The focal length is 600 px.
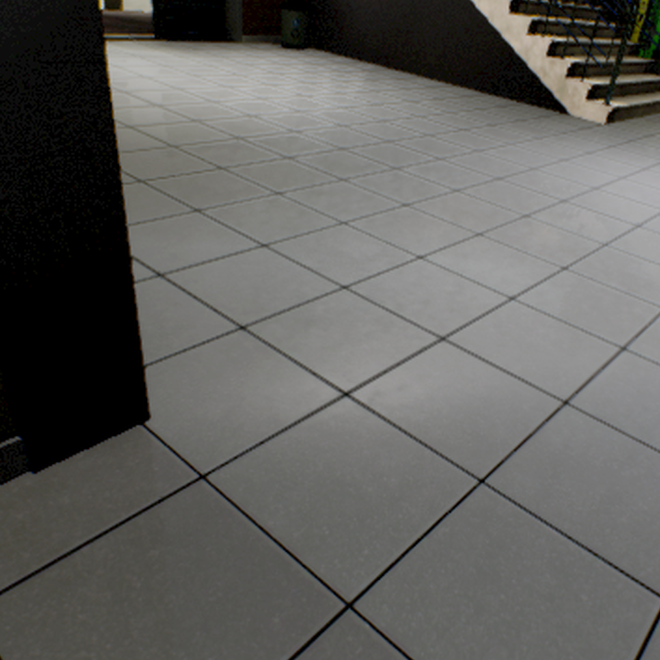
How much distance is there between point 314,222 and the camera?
119 inches

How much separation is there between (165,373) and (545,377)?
4.02 feet

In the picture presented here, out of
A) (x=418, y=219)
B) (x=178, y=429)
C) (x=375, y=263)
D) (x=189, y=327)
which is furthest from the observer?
(x=418, y=219)

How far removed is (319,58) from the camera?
8.02 metres

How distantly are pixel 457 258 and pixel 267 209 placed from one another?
1016 millimetres

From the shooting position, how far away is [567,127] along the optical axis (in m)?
5.73

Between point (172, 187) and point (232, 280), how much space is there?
1115 mm

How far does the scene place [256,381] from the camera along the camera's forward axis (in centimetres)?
187

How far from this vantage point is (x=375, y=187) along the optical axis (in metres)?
3.58

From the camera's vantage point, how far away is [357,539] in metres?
1.37

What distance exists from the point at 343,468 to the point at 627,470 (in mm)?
800

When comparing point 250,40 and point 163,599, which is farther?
point 250,40

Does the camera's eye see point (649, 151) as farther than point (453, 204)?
Yes

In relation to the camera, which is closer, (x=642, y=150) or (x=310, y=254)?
(x=310, y=254)

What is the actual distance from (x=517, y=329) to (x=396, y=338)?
0.50m

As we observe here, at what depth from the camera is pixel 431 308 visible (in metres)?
2.33

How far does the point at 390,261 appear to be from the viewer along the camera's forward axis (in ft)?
8.79

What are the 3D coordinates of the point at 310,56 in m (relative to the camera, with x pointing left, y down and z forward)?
(0.21, -3.65, 8.08)

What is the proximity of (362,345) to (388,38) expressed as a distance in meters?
7.07

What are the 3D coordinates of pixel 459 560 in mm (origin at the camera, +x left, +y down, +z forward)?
(-299, 522, 1328)

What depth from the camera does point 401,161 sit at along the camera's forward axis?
4.12 meters

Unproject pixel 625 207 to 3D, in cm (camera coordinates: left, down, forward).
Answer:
(-193, -80, 365)

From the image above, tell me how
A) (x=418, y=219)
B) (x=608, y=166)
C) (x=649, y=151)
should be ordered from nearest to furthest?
(x=418, y=219), (x=608, y=166), (x=649, y=151)
